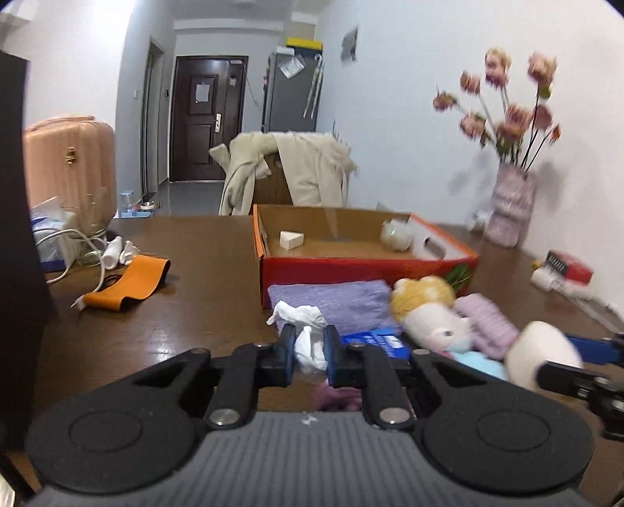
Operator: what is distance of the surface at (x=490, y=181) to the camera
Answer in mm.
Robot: 863 millimetres
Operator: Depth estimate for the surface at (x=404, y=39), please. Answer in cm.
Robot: 121.9 centimetres
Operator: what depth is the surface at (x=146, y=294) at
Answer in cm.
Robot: 34.1 centimetres
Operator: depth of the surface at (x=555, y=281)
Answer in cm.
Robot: 48.0 centimetres
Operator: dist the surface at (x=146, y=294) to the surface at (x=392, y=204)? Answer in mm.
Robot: 1430 millimetres
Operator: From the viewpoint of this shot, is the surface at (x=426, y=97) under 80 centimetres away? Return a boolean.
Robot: False
